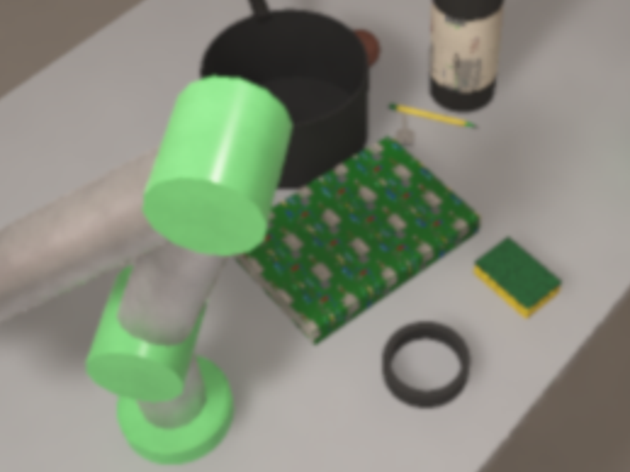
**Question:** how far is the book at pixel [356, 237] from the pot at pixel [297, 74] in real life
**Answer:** From the pot at pixel [297, 74] to the book at pixel [356, 237] it is 0.3 meters.

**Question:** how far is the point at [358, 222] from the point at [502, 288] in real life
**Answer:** From the point at [502, 288] to the point at [358, 222] it is 0.2 meters.

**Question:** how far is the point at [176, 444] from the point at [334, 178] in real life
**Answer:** From the point at [334, 178] to the point at [176, 444] it is 0.4 meters.

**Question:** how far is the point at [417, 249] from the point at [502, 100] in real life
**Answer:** From the point at [502, 100] to the point at [417, 249] it is 0.3 meters.

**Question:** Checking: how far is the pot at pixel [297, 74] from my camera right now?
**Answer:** The distance between the lens and the pot at pixel [297, 74] is 1.4 meters.

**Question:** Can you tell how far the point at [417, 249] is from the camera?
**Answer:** The camera depth at the point at [417, 249] is 1.2 meters.

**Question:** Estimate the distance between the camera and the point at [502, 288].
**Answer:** In this image, the depth of the point at [502, 288] is roughly 1.2 meters.

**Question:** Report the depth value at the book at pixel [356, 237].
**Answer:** The camera's distance to the book at pixel [356, 237] comes out to 1.2 meters.

